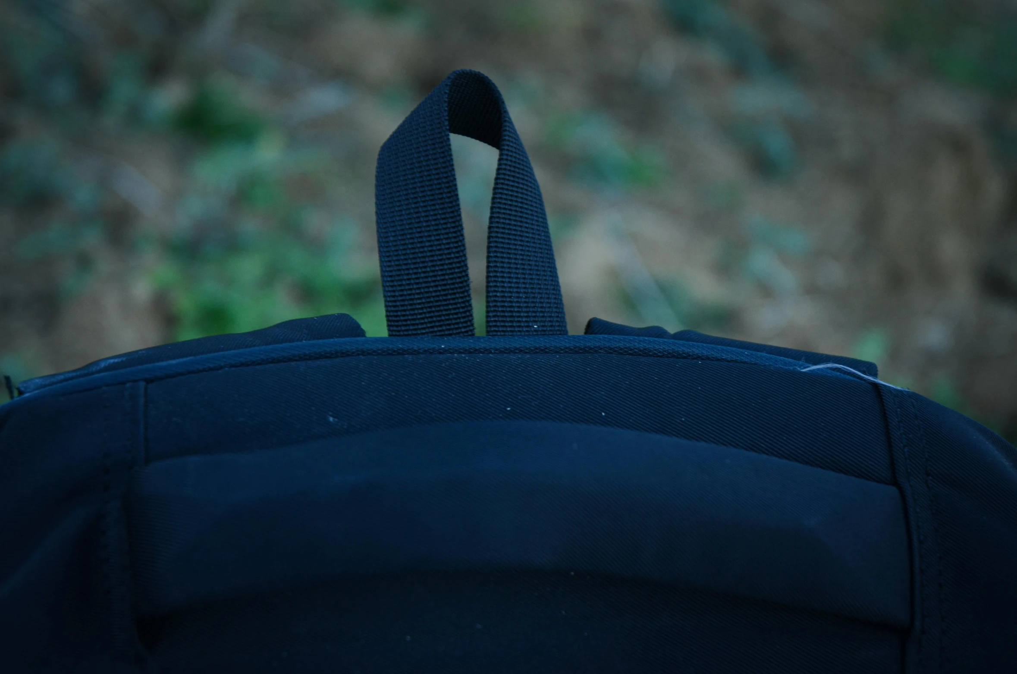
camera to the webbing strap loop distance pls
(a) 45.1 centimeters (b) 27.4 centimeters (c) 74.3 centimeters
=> (b) 27.4 centimeters
